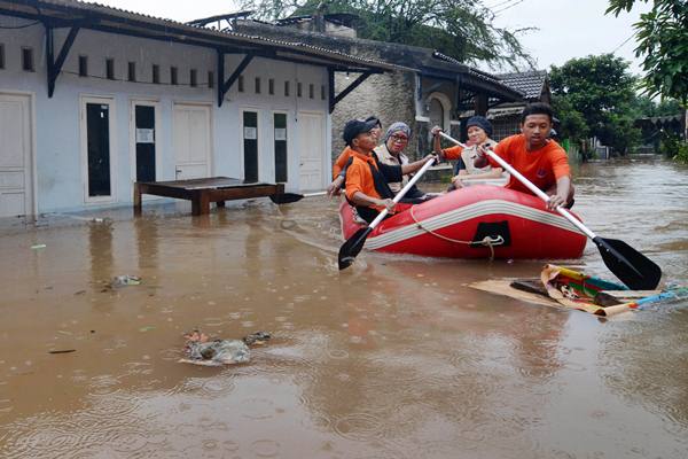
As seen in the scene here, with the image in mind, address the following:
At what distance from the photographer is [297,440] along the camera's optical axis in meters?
2.90

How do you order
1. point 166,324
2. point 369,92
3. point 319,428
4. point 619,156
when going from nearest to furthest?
point 319,428 < point 166,324 < point 369,92 < point 619,156

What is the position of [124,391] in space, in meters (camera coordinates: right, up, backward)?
(-1.01, -0.75, -3.41)

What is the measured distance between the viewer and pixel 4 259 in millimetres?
7008

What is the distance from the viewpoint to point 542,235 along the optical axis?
273 inches

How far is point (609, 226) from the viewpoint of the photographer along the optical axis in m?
10.1

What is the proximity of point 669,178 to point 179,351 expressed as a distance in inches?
791

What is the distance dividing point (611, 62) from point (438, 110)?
19.6m

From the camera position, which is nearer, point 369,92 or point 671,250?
point 671,250

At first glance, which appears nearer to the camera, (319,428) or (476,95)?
(319,428)

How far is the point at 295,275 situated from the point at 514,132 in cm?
2053

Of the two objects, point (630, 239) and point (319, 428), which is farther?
point (630, 239)

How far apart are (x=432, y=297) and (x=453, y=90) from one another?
53.8 ft

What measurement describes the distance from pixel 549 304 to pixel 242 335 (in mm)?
2186

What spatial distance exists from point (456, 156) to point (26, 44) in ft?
20.5

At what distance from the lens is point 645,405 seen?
326 centimetres

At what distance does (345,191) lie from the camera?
24.1ft

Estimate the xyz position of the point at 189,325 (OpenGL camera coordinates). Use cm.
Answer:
(-96, -60, -460)

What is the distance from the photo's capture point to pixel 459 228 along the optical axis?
690cm

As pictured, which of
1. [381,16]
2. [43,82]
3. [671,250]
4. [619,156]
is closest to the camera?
[671,250]

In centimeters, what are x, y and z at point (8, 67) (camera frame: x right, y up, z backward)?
(-464, 225, -1023)

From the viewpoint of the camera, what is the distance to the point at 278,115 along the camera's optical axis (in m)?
15.2

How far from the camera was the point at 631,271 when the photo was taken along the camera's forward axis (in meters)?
5.57
